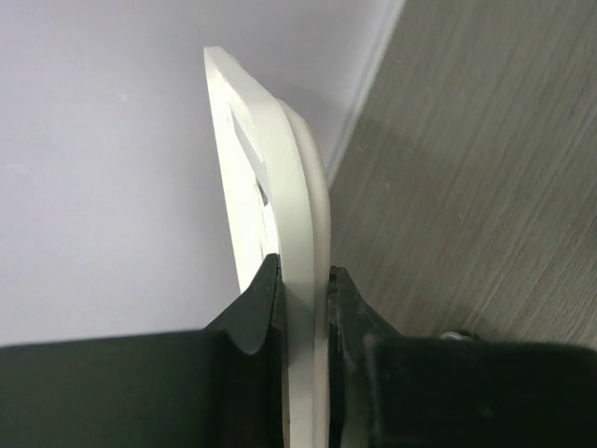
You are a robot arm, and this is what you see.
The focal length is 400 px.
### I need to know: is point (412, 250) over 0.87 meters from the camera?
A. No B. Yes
A

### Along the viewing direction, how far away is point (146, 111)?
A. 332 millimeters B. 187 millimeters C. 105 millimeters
A

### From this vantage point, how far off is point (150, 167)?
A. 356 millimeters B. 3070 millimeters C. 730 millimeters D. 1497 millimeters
A

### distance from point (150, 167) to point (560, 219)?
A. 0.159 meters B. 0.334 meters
B

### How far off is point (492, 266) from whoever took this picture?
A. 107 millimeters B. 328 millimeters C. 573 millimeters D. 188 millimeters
B

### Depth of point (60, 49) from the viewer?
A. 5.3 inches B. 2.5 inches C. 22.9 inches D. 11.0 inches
D

